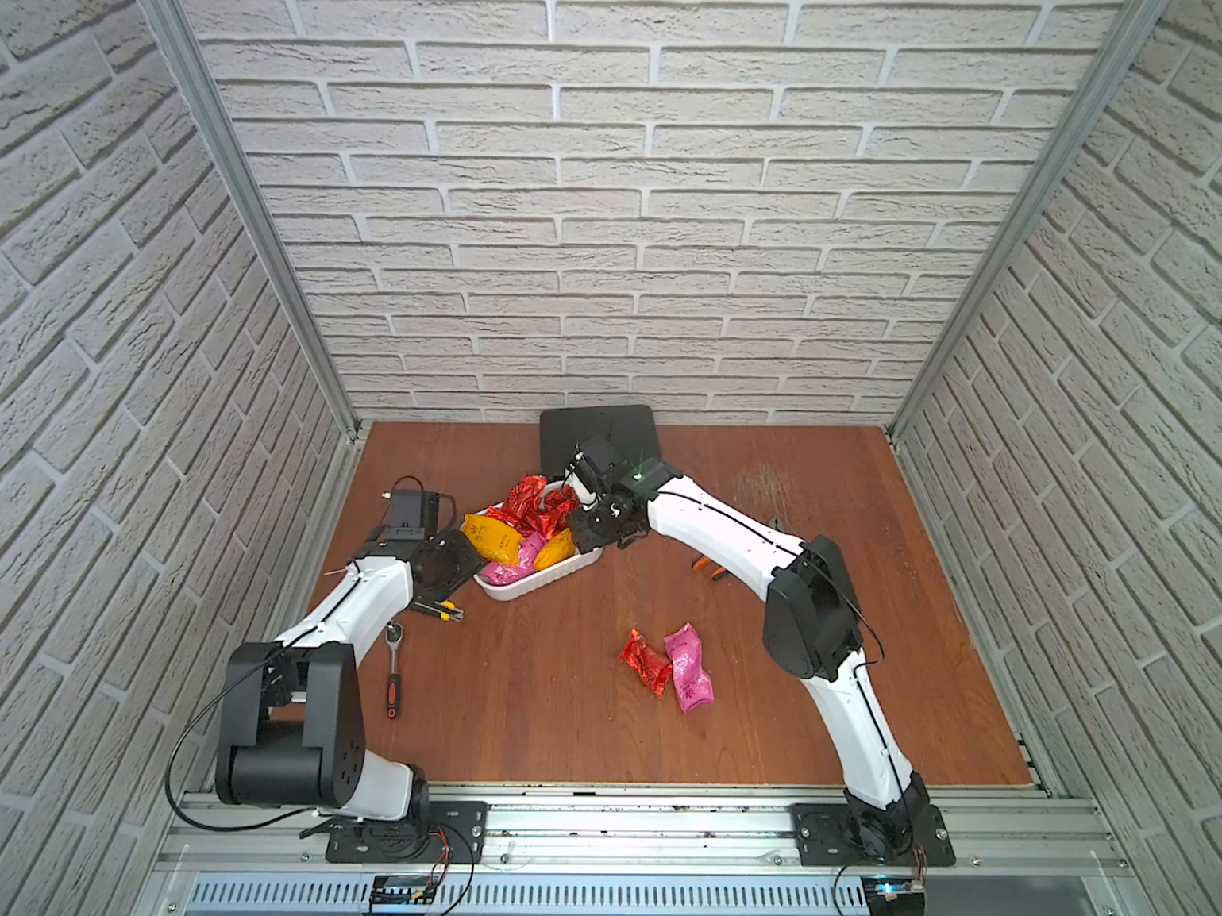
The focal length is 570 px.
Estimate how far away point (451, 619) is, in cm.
94.6
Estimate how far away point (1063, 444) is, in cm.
82.8
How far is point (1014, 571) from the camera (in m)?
0.92
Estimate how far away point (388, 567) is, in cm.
62.0
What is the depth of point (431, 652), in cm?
91.9
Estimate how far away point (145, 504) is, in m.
0.70
